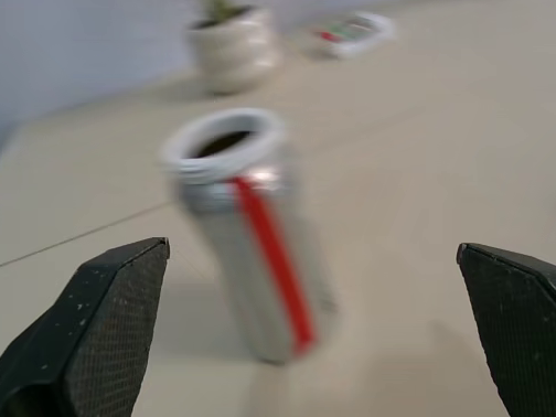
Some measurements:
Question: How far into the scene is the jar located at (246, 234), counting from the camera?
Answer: Approx. 6.1 inches.

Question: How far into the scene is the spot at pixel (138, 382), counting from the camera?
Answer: Approx. 3.1 inches.

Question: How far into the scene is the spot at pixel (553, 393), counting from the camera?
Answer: Approx. 2.6 inches.

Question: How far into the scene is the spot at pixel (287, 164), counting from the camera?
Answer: Approx. 6.2 inches.

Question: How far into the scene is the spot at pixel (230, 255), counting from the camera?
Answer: Approx. 6.3 inches.

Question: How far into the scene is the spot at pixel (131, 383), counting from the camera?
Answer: Approx. 3.0 inches.

